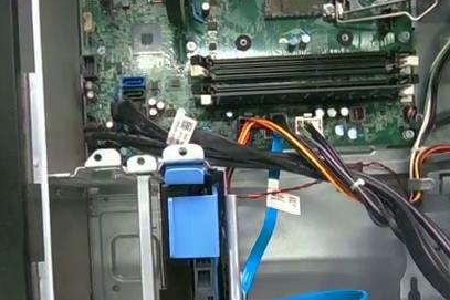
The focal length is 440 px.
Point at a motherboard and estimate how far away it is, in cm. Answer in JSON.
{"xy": [213, 29], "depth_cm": 32.4}
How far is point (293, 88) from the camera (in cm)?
31.2
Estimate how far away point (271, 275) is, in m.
0.345
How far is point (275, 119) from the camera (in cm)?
30.9
